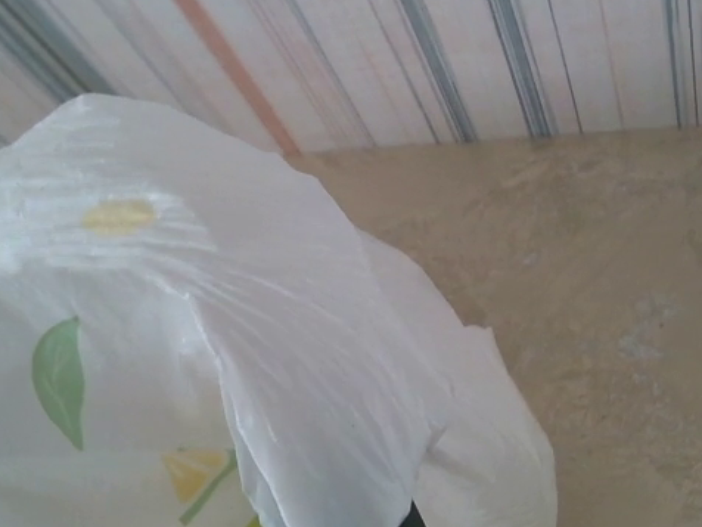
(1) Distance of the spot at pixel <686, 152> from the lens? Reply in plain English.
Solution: The spot at pixel <686, 152> sits about 50.4 centimeters away.
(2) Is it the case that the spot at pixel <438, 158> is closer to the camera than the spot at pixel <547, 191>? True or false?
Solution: False.
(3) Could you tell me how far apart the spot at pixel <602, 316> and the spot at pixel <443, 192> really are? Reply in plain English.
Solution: I get 22.9 centimeters.
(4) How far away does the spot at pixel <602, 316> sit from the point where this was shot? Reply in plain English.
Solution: Looks like 44.9 centimeters.
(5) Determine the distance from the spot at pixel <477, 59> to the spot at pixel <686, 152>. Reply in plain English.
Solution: Somewhere around 20.5 centimeters.
